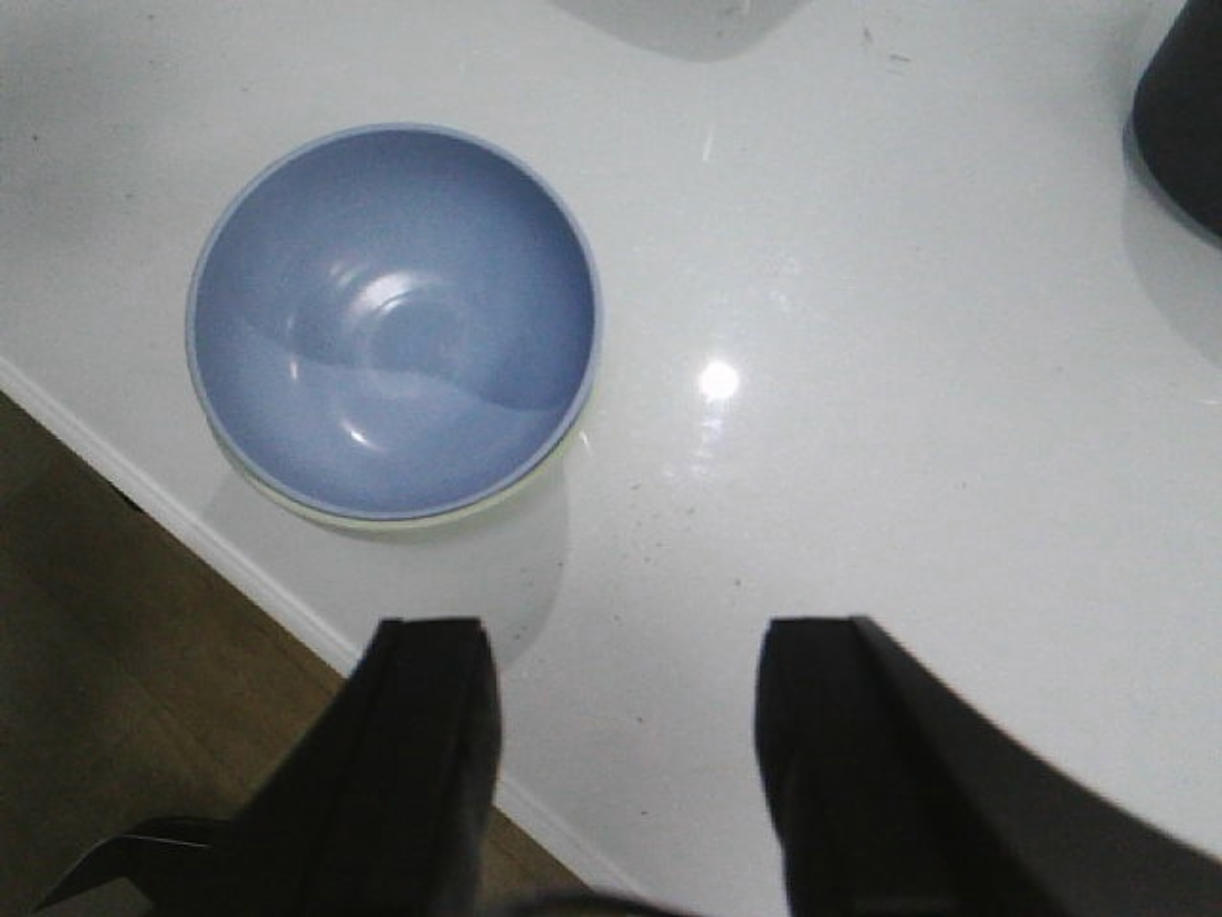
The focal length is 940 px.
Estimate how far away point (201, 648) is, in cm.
106.2
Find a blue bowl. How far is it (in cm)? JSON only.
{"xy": [392, 310], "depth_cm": 36.4}
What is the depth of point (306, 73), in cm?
46.7
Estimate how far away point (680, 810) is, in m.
0.312
